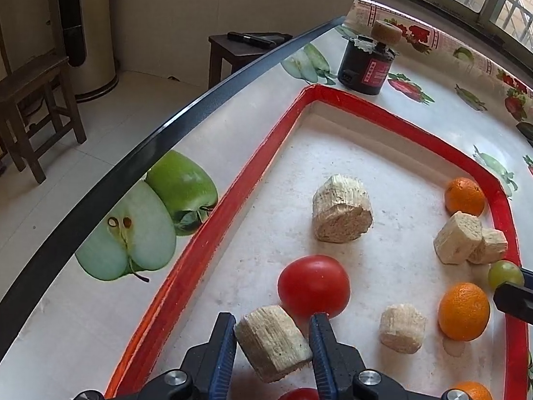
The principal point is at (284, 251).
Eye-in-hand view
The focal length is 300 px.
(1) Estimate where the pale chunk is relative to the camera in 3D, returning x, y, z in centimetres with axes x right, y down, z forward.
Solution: 0.0, 3.8, 10.4
